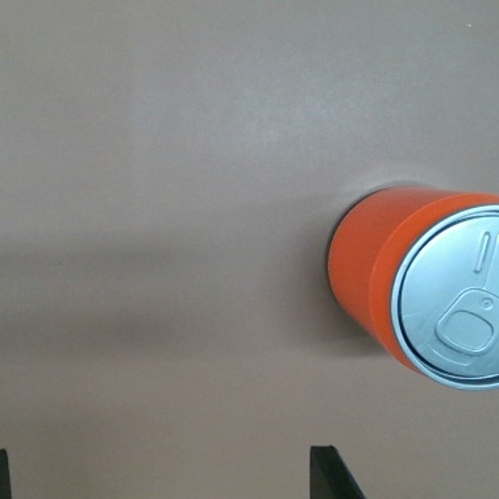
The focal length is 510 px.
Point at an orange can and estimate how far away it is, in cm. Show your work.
Pixel: (464, 281)
Opposite edges: (410, 368), (497, 195)
Span in the image = √((497 − 410)² + (368 − 195)²) = 194 px
True span ≈ 17.2 cm
Depth = focal length × true span ÷ span in the image = 510 × 17.2 ÷ 194 = 45.2 cm
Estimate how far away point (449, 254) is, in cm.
44.2
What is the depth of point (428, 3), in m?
0.58
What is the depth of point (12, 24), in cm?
59.9
